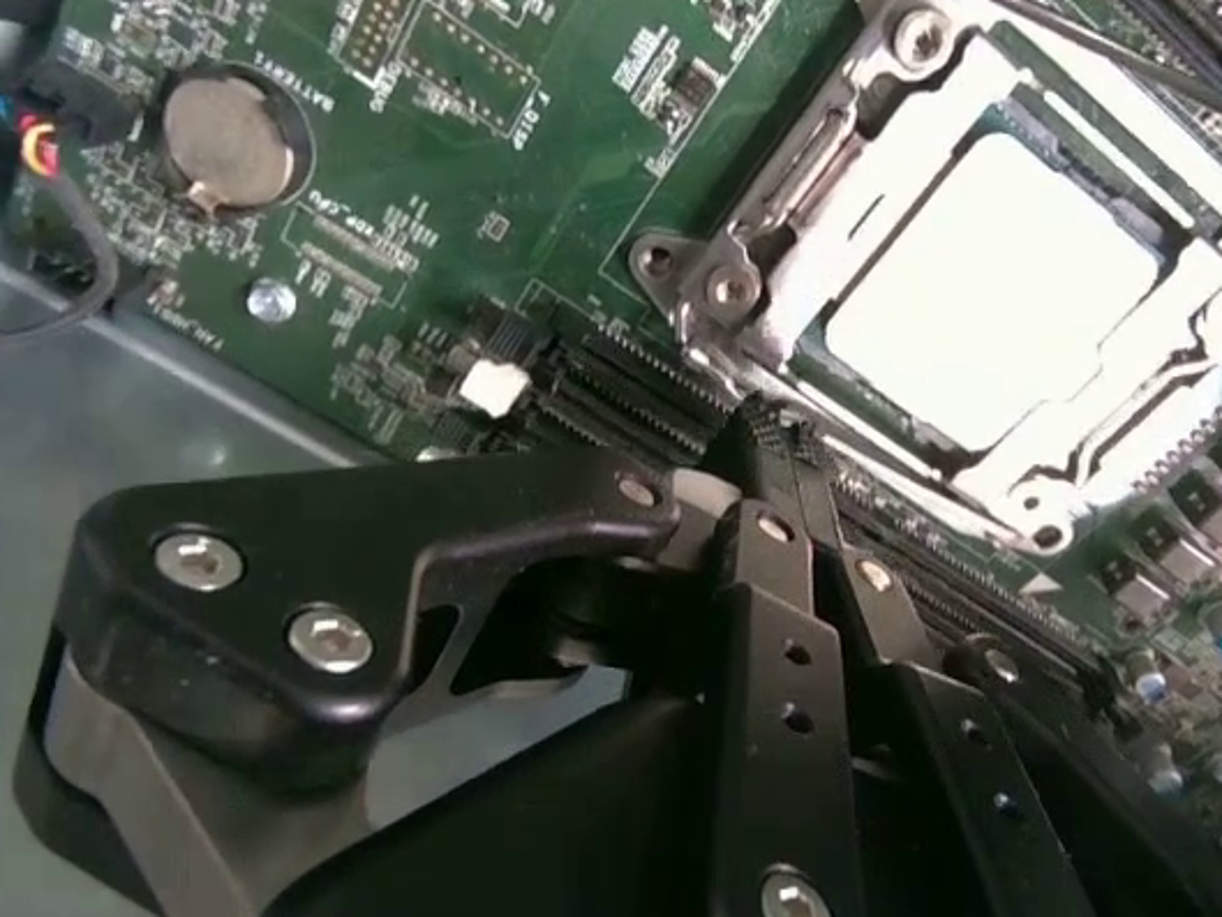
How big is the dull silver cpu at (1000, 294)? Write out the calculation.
True size ≈ 4.3 cm
Edge pixels: (907, 407), (1084, 193)
Size in pixels = √((1084 − 907)² + (407 − 193)²) = 278 px
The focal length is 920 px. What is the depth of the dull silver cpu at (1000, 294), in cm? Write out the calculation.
Distance = focal length × true size / size in pixels = 920 × 4.3 / 278 = 14.2 cm
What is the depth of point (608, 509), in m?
0.10
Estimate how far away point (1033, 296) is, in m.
0.15
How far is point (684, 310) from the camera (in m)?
0.16
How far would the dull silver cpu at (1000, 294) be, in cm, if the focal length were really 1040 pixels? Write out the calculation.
Distance = focal length × true size / size in pixels = 1040 × 4.3 / 278 = 16.1 cm
